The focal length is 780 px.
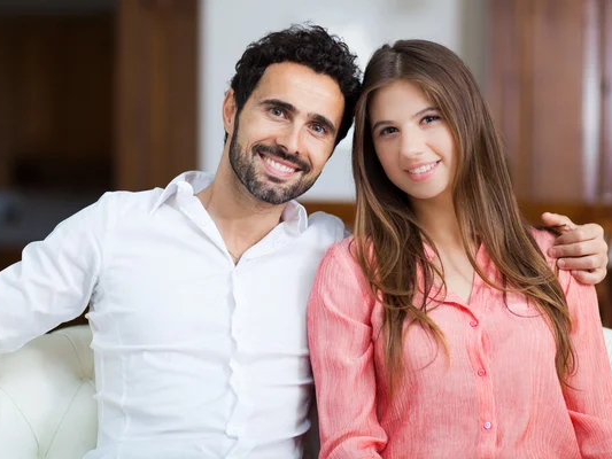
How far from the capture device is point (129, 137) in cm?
423

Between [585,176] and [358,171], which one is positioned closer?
[358,171]

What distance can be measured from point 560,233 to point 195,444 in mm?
858

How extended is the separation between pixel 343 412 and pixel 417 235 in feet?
1.36

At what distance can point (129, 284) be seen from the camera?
1.54 metres

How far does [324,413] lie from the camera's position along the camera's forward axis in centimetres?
148

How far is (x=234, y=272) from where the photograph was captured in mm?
1548

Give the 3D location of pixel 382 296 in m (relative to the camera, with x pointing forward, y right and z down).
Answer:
(1.52, 0.15, 0.13)

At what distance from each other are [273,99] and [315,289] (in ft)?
1.31

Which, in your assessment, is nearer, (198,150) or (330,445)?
(330,445)

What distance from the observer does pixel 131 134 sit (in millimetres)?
4227

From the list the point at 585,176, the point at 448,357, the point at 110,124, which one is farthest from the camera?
the point at 110,124

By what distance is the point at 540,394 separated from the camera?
1.46 metres

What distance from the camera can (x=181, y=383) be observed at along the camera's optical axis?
1.49 m

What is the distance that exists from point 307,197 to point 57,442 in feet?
8.49

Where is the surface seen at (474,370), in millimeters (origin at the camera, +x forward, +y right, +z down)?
(1439, 310, 258)

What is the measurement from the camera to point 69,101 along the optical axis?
21.2ft

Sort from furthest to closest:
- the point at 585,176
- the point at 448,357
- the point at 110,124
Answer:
the point at 110,124 > the point at 585,176 > the point at 448,357

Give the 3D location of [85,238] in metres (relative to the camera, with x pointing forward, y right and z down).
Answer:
(1.53, -0.43, 0.02)

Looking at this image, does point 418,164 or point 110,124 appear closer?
point 418,164

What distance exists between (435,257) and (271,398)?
438mm

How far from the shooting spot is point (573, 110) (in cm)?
404

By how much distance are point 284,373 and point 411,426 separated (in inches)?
10.5
